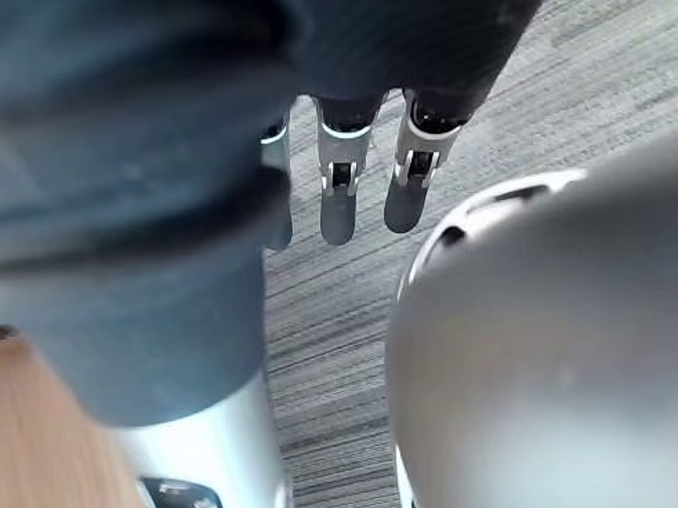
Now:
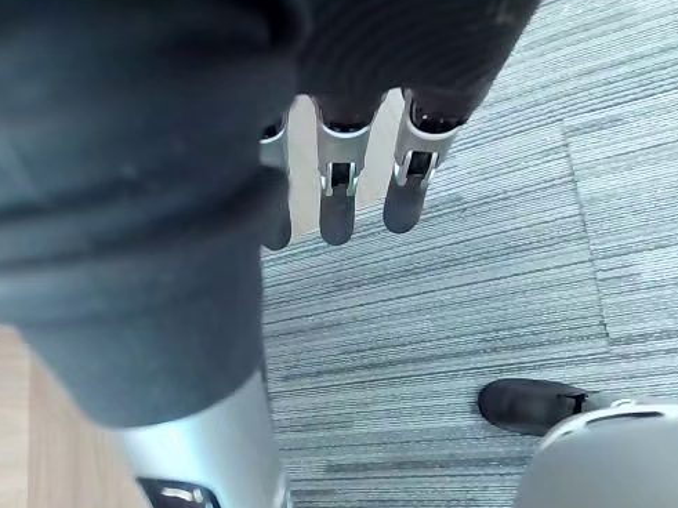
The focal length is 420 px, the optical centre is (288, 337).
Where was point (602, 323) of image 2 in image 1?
hidden
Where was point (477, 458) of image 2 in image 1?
[349, 423]
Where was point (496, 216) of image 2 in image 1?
hidden
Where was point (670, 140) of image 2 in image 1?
hidden
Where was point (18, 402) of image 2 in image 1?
out of view
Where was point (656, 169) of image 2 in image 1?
hidden
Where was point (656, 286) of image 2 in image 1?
hidden
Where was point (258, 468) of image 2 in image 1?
on the gripper
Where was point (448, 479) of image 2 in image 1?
[330, 446]
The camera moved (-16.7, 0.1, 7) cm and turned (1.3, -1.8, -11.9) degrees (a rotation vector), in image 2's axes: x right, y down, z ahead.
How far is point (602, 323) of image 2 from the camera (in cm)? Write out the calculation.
Match in image 1: hidden, so can't triangulate
Estimated depth ≈ 51.7 cm
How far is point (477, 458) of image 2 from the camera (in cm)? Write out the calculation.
Match in image 1: (349, 423)
Lens distortion: small
Without the rotation = (349, 423) rotated by (-1.3, 1.8, 11.9) degrees = (343, 446)
Parallax in x = 343 − 477 = -134 px
Pixels from centre = 343 − 288 = 55 px
Depth = (focal length × move right − pixels from centre × move ahead) ÷ parallax = (420 × (-16.7) − 55 × 7) ÷ (-134) = (-7014 − 385) ÷ (-134) = -7399 ÷ (-134) = 55.2 cm
